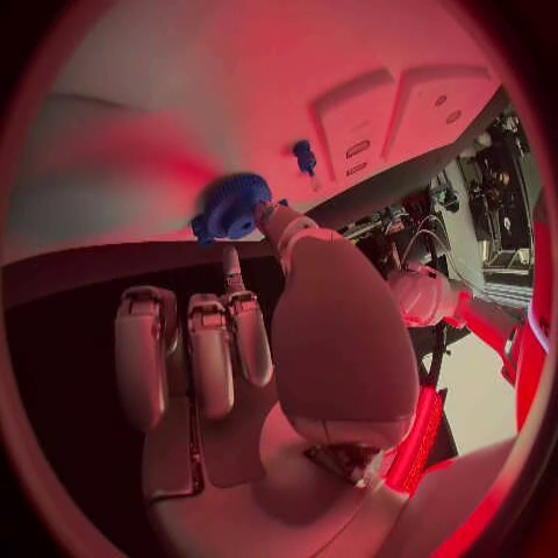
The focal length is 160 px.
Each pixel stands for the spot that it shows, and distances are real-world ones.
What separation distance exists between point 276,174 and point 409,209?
64.4cm

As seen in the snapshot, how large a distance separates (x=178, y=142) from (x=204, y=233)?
81mm

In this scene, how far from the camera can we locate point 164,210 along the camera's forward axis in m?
0.10

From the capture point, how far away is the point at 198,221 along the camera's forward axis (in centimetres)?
13.4

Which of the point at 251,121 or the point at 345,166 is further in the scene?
the point at 345,166

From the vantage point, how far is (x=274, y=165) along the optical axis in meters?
0.12

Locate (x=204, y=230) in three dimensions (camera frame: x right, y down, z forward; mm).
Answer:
(-66, -36, 135)

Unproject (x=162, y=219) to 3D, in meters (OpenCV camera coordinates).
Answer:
(-0.096, -0.041, 0.110)

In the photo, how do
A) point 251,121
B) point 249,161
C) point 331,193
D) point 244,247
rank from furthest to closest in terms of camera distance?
point 244,247 > point 331,193 > point 249,161 > point 251,121

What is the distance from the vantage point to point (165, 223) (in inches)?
4.65

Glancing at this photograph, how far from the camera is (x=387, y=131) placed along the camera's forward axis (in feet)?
0.30

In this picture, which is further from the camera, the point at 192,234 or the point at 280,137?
the point at 192,234

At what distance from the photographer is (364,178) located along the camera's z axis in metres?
0.19

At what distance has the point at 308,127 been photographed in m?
0.09

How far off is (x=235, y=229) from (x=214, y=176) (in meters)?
0.04

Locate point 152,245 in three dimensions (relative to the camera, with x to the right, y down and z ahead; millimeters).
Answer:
(-138, -30, 144)

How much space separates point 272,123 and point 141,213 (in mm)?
106

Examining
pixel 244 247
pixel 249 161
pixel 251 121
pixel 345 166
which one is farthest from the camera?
pixel 244 247

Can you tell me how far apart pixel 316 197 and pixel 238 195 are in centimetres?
13.7

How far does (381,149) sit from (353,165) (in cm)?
3.5

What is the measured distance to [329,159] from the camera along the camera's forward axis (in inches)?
4.82

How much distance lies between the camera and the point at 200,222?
134mm

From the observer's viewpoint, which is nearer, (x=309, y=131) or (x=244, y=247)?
(x=309, y=131)
